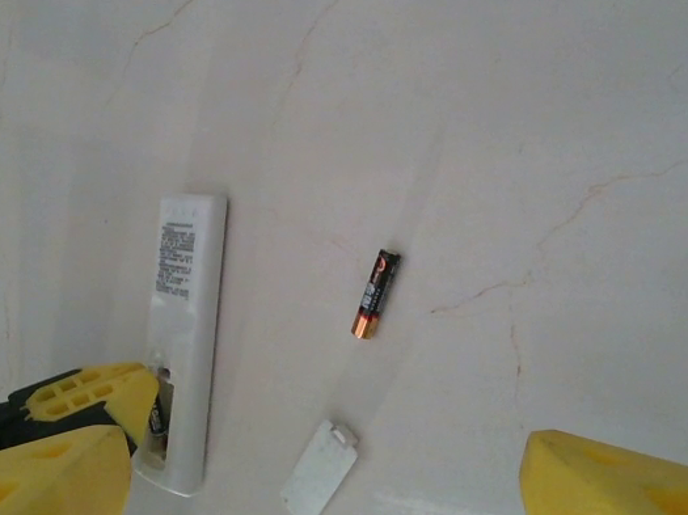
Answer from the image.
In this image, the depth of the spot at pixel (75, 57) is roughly 16.1 in.
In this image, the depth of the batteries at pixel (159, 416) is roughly 12.1 in.
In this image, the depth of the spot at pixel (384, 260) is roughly 9.3 in.
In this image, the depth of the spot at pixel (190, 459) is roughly 12.0 in.
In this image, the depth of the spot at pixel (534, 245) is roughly 8.2 in.
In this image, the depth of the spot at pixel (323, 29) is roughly 10.7 in.
